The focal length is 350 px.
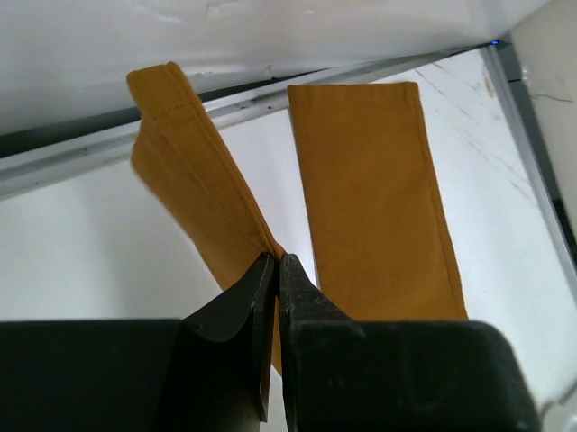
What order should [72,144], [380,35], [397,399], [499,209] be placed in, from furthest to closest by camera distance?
[499,209], [380,35], [72,144], [397,399]

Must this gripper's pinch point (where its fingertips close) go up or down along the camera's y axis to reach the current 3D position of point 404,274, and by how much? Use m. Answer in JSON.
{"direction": "down", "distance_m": 0.045}

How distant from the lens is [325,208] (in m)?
0.384

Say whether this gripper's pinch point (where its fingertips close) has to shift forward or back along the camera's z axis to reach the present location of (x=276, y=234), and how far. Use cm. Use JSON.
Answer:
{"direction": "forward", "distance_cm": 21.2}

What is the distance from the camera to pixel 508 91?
1.702 feet

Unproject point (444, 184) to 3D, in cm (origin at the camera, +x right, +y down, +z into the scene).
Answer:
(19.8, -4.7, 45.3)

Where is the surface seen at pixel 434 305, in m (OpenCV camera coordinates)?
(0.171, 0.101, 0.421)

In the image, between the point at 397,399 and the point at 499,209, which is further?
the point at 499,209

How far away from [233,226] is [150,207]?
0.193 meters

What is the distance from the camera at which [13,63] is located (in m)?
0.227

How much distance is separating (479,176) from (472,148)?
0.039m

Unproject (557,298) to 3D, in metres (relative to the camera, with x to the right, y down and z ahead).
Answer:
(0.393, 0.114, 0.515)

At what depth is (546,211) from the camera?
0.526 m

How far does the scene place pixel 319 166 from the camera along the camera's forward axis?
0.387 m

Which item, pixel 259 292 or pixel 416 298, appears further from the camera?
pixel 416 298

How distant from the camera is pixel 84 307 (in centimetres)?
29.2

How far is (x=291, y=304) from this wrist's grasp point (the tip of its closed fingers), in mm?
62

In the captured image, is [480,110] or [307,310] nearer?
[307,310]

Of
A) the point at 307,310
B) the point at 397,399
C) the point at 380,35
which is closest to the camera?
the point at 397,399

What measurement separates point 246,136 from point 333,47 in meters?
0.133

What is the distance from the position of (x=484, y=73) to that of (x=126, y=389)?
603 mm

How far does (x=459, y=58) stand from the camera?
0.487 metres

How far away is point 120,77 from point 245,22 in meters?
0.112

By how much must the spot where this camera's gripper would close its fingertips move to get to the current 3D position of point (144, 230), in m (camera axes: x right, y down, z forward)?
(-0.126, -0.007, 0.166)

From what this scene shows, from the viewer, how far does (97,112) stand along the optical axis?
0.330 metres

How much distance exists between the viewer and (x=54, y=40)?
0.218 meters

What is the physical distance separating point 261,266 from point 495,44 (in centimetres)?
59.0
